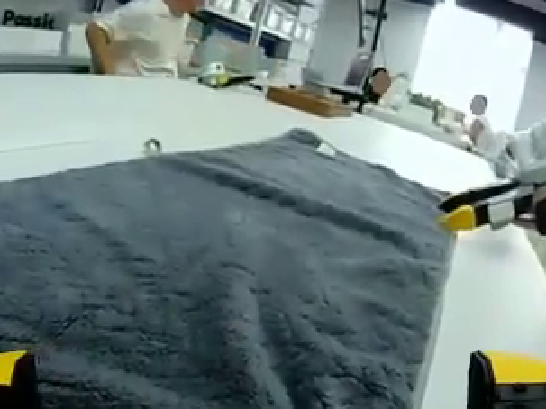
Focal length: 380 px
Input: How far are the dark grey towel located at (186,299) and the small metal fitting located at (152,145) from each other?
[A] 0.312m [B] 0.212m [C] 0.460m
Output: A
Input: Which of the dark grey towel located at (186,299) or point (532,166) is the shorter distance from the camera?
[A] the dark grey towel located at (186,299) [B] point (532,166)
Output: A
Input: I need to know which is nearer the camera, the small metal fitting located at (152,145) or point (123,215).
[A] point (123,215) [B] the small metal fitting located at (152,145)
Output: A
